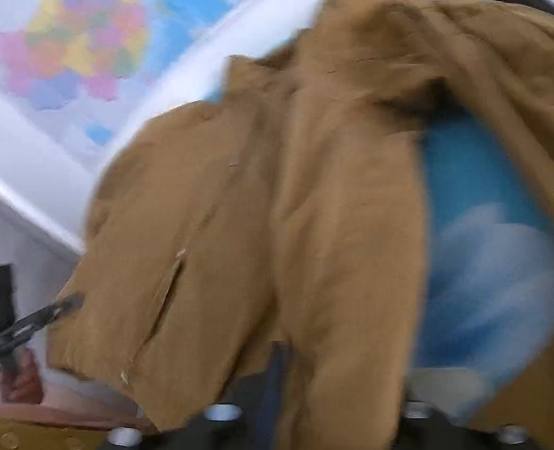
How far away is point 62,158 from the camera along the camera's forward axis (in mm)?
888

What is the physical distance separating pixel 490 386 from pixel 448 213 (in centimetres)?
9.5

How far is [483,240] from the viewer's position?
137mm

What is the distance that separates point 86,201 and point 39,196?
36.0 cm

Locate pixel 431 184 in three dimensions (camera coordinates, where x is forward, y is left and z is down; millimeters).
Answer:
(181, -92, -27)

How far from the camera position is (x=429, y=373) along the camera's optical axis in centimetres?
11.9

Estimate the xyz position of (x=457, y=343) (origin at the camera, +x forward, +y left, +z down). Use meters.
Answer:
(0.119, -0.077, 0.050)

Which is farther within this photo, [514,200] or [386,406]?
[514,200]

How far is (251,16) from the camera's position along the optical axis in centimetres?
44.9

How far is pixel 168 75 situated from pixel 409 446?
678 mm

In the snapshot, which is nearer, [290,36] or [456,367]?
[456,367]

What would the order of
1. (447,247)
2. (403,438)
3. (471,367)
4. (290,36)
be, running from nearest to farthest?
(403,438) < (471,367) < (447,247) < (290,36)

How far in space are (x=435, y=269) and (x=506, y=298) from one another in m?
0.041

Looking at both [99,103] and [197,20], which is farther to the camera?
[99,103]

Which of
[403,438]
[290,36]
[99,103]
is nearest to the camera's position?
[403,438]

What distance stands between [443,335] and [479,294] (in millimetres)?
25

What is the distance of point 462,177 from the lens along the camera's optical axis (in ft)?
0.551

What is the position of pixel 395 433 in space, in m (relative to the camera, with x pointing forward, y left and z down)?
(0.068, -0.030, 0.053)

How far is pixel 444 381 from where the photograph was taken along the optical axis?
0.367 feet

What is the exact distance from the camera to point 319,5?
1.340 feet

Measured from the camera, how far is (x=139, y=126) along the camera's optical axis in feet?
2.318

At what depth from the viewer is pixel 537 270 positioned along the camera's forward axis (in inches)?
4.28

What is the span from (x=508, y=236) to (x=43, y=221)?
1.747 m
